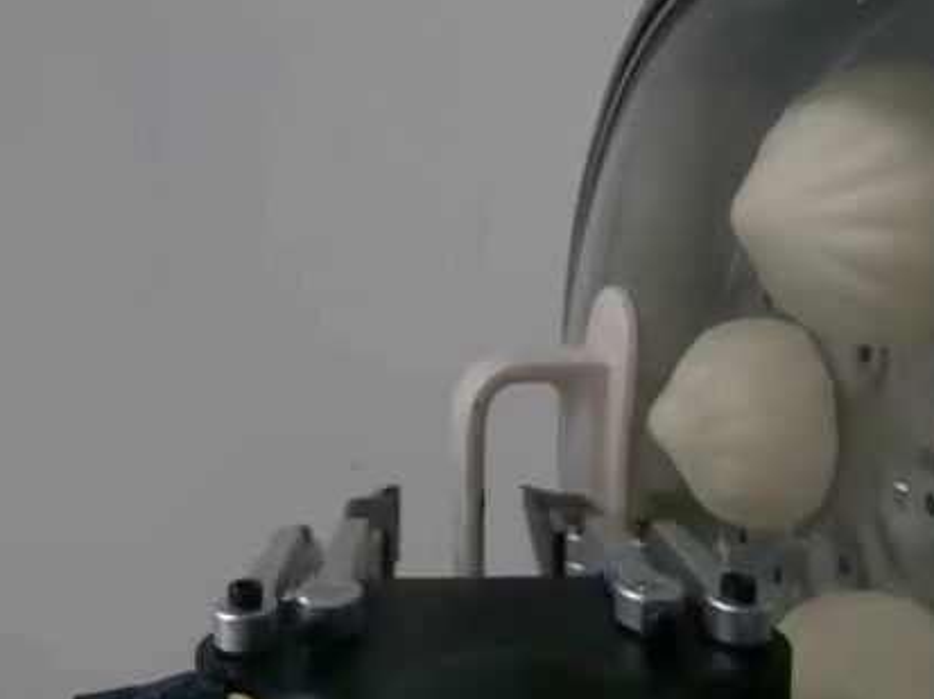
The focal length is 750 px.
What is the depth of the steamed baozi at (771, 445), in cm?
25.2
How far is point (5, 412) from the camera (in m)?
0.508
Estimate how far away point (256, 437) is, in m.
0.517
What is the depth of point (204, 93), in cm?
48.9
